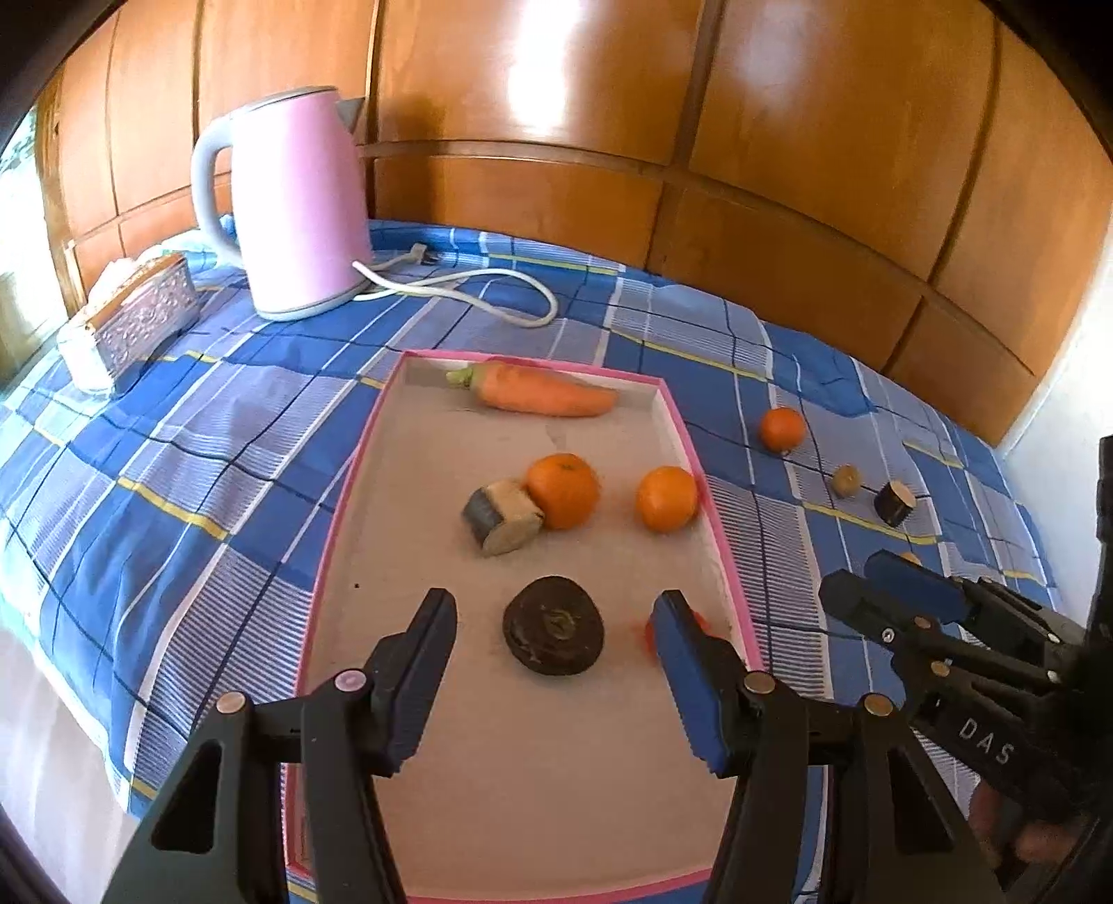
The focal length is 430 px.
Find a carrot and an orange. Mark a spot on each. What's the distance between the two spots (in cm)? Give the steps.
Carrot: at (512, 387), depth ≈ 27.0 cm
Orange: at (562, 485), depth ≈ 21.2 cm
Gap across the image ≈ 7.0 cm
Depth gap = 27.0 − 21.2 = 5.8 cm
Total distance = √(gap across the image² + depth gap²) = √(7.0² + 5.8²) = 9.1 cm
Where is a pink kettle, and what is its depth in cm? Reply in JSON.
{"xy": [299, 202], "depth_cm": 28.0}
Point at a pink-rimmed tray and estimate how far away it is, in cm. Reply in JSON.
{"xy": [539, 789], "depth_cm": 14.1}
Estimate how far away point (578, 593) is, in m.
0.181
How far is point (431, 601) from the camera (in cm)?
10.7
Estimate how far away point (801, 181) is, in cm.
34.0
